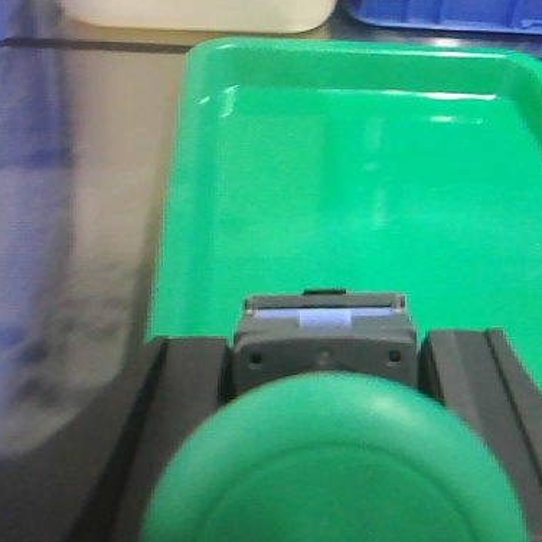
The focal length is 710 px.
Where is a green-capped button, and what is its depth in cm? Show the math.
Location: (332, 485)
Edges: (162, 474), (506, 474)
Apparent size = 506 − 162 = 344 px
Physical size ≈ 3.7 cm
Distance from the camera = focal length × physical size / apparent size = 710 × 3.7 / 344 = 7.6 cm
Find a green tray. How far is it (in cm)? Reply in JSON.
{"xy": [459, 232], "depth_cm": 41.0}
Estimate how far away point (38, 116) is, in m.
0.463
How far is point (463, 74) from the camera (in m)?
0.528
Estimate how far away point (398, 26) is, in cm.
61.4
